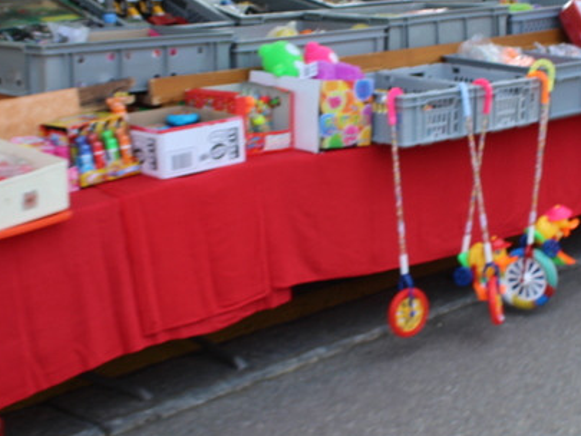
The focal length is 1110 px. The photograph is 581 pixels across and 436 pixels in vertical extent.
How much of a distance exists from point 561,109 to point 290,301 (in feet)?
4.74

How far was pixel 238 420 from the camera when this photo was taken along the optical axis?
387cm

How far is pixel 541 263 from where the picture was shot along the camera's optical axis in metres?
4.68

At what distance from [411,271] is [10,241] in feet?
7.42

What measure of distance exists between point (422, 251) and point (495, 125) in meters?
0.60

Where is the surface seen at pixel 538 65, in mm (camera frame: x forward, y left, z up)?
(4585, -1046, 641)

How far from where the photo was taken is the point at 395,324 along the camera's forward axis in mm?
4332

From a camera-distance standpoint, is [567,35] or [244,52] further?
[567,35]

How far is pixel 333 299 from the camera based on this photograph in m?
4.95

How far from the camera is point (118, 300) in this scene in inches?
148

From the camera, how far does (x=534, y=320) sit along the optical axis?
15.3ft

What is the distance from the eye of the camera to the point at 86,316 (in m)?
3.68

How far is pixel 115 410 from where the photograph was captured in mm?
4003

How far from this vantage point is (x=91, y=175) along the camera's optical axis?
3.85 metres

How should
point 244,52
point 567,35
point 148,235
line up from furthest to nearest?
point 567,35
point 244,52
point 148,235

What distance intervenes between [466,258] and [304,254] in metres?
0.72

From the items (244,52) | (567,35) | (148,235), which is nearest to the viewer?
(148,235)

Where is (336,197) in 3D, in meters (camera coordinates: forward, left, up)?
(4.26, -0.18, 0.08)

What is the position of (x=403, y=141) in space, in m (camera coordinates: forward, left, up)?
(4.21, -0.43, 0.29)

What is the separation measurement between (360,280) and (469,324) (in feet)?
2.18

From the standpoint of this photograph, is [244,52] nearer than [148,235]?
No

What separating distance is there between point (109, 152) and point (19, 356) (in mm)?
772
